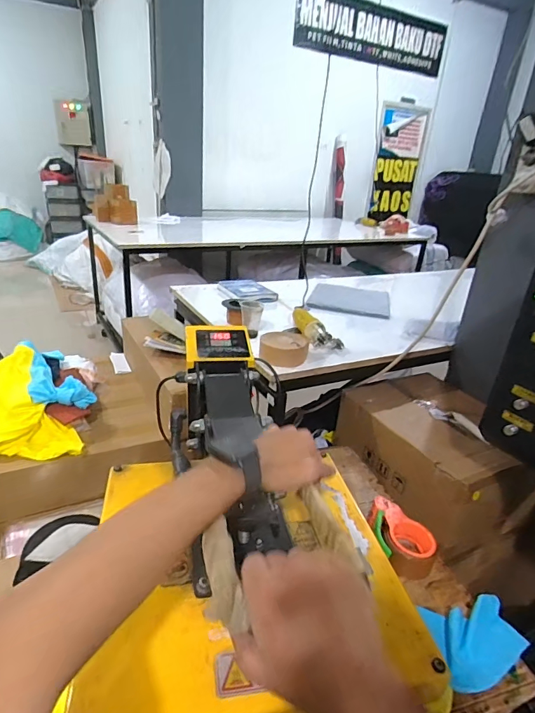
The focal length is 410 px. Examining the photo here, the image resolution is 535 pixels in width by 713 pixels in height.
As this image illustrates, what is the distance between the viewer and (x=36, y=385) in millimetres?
1049

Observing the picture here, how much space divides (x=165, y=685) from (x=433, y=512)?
2.403ft

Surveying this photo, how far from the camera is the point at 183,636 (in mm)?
430

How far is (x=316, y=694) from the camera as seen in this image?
0.876 feet

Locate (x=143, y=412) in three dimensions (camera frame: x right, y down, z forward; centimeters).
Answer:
(-36.4, 16.4, 119.3)

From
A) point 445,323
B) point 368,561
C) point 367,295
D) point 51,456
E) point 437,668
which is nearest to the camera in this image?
point 437,668

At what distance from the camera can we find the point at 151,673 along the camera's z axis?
39.7cm

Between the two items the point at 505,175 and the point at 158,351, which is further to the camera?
the point at 158,351

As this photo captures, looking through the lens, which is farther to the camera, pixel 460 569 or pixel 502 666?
pixel 460 569

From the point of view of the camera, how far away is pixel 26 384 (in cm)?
106.1

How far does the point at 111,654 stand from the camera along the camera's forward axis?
40.7 cm

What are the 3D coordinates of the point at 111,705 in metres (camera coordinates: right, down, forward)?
(-0.145, 0.325, 0.370)

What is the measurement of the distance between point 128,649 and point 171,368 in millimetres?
804

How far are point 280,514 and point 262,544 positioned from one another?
8.3cm

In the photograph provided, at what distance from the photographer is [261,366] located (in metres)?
0.964

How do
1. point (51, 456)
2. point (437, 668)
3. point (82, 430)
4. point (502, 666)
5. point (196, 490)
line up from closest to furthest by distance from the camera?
point (196, 490) → point (437, 668) → point (502, 666) → point (51, 456) → point (82, 430)

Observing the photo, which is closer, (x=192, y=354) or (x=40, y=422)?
(x=192, y=354)

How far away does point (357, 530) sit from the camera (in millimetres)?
590

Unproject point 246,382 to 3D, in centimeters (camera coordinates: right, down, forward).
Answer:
(-3.7, 4.6, 72.6)

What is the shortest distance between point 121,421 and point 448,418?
35.16 inches

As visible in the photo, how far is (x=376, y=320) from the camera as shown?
60.02 inches

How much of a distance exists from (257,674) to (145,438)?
2.836ft

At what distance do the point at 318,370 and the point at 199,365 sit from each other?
405 mm
